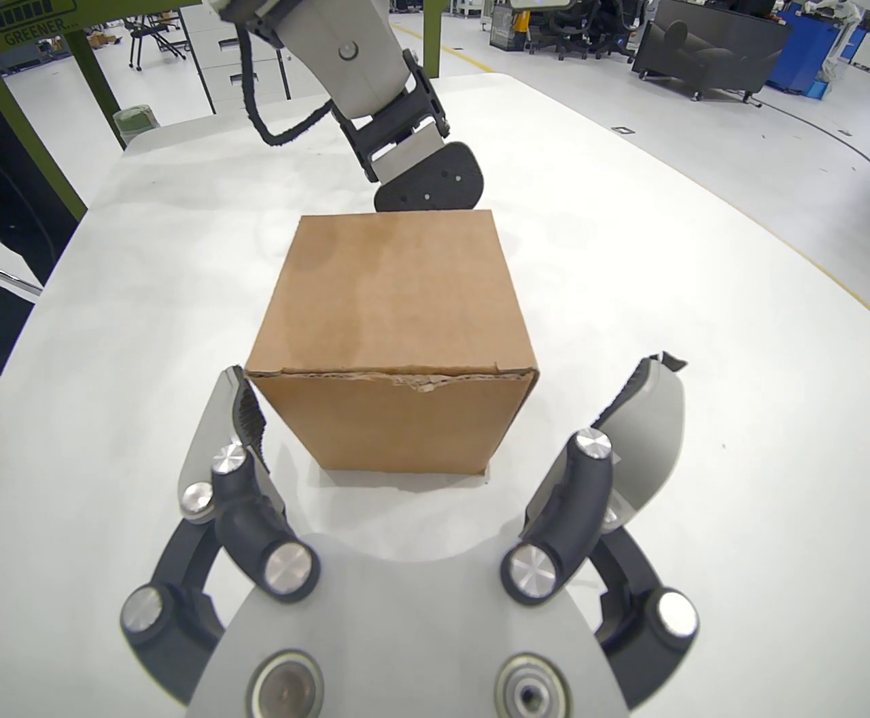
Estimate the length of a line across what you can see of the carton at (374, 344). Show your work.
Physical size ≈ 7.4 cm
Edges: (253, 348), (530, 341)
Size in pixels = √((530 − 253)² + (348 − 341)²) = 277 px
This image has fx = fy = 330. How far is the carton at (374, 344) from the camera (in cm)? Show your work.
Distance = focal length × physical size / size in pixels = 330 × 7.4 / 277 = 8.8 cm
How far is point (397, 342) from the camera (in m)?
0.087
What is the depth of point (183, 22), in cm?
104.9
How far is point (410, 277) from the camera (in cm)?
10.3
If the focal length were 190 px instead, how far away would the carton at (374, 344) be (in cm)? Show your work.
Distance = focal length × physical size / size in pixels = 190 × 7.4 / 277 = 5.1 cm
